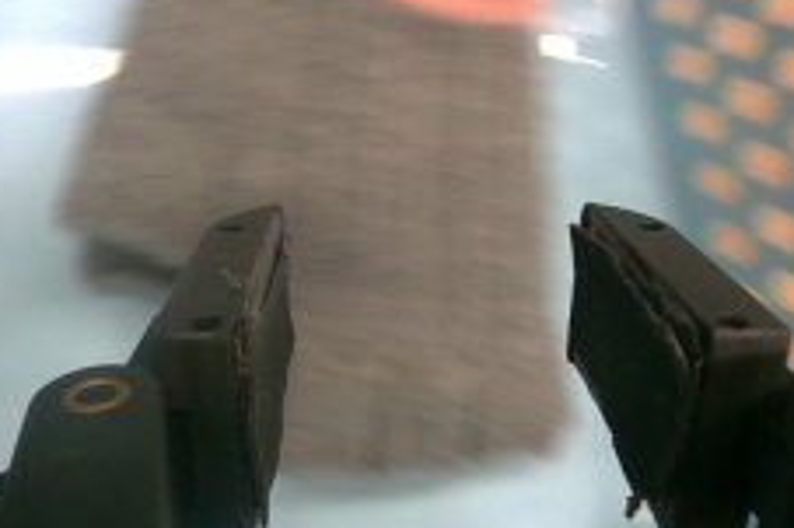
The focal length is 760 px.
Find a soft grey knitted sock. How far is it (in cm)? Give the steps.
Position in the image: (306, 99)
Edges: (79, 158), (544, 286)
Size in the image = sqrt((544 - 79)^2 + (286 - 158)^2) = 482 px
Actual size ≈ 11.9 cm
Depth = focal length * actual size / size in the image = 760 * 11.9 / 482 = 18.8 cm
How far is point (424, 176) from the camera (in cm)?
19.6
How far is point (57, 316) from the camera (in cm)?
16.9
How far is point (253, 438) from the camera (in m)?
0.081
